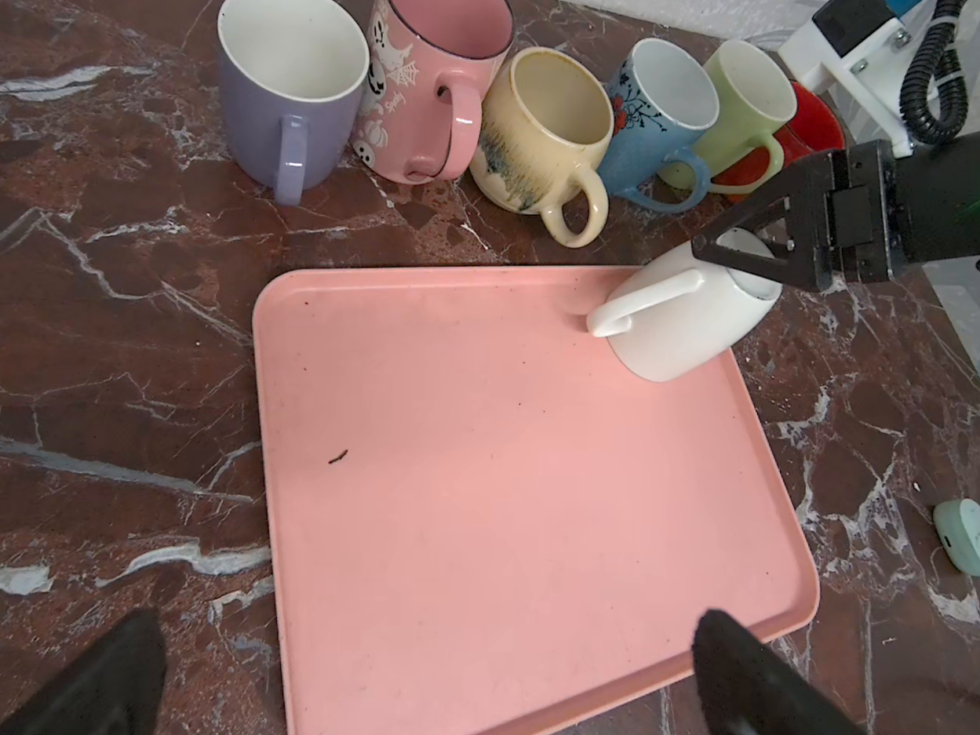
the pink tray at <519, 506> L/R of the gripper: Right
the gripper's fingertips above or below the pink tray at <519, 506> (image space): Below
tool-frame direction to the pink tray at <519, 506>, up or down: Down
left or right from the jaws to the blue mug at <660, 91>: Right
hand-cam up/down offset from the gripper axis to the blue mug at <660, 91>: 0.067 m up
